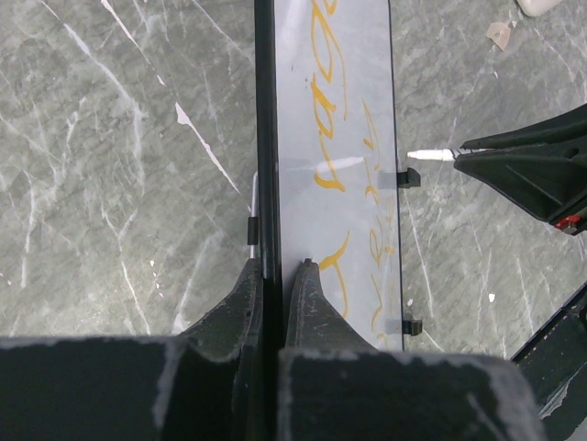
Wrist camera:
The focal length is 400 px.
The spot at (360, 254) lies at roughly 0.216 meters from the camera.
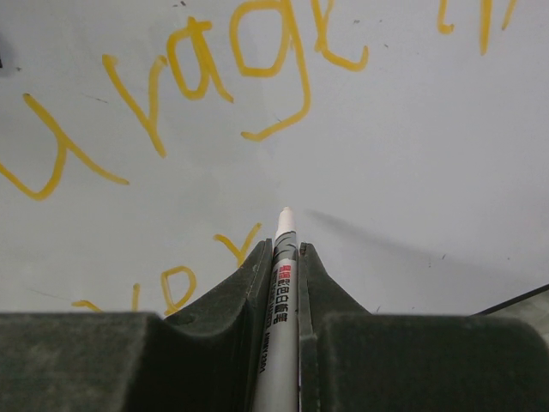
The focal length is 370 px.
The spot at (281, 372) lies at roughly 0.083 meters from the camera.
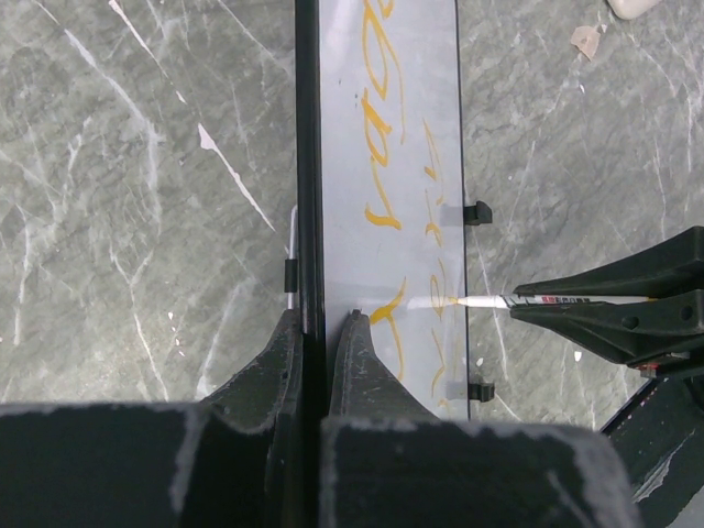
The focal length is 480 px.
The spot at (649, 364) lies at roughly 0.301 meters from the camera.
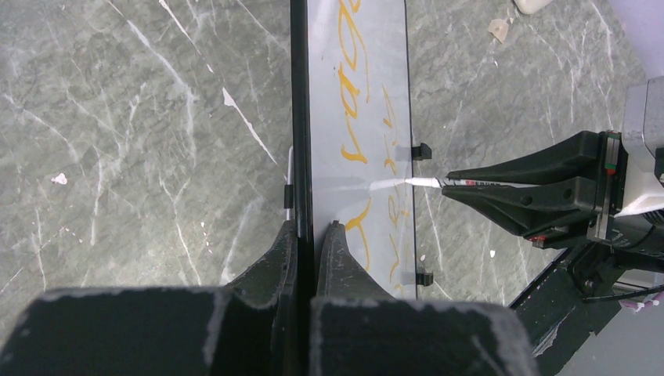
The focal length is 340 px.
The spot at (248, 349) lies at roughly 0.050 meters from the camera.
